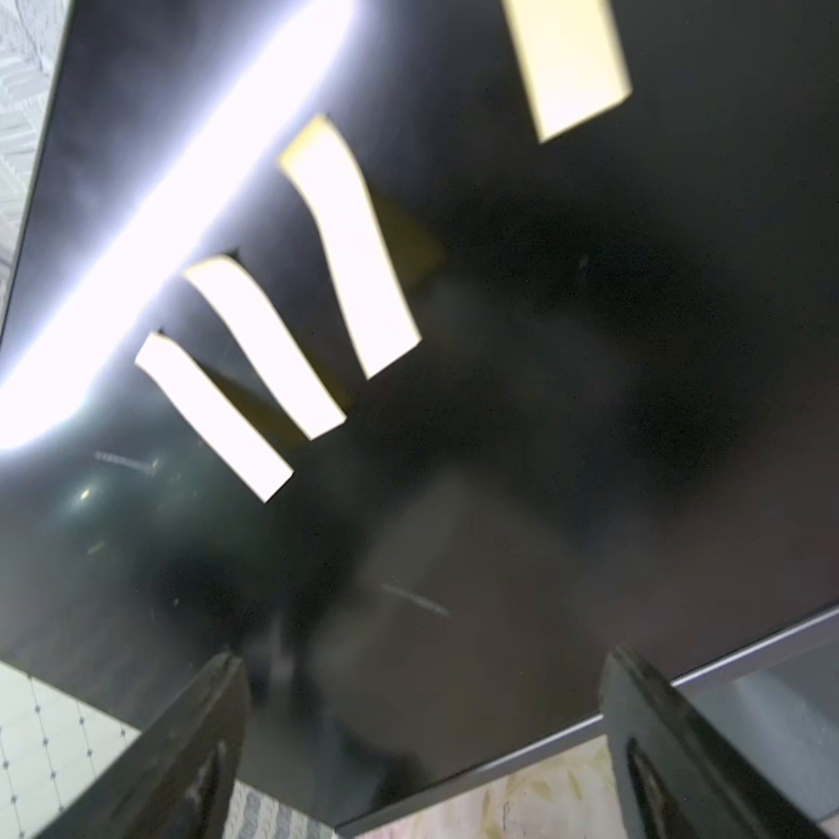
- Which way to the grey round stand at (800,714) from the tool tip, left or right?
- Right.
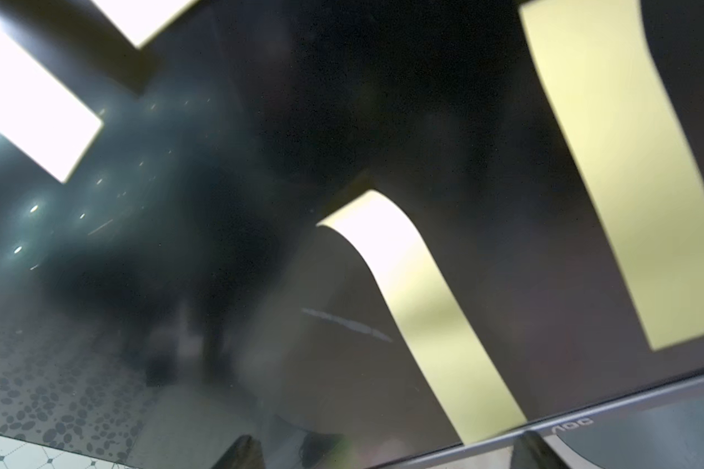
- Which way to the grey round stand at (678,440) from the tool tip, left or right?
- Right.
